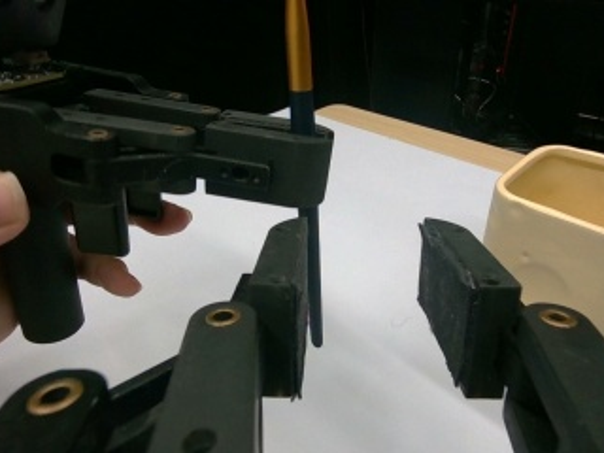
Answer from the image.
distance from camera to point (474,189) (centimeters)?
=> That's 42.0 centimeters.
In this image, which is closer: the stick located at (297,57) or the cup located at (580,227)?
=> Should be the stick.
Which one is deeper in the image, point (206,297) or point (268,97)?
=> It's point (268,97).
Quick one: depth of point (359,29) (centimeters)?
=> About 148.7 centimeters.
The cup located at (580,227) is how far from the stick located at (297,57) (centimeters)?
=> Roughly 15.2 centimeters in a straight line.
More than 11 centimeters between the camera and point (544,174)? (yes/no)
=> yes
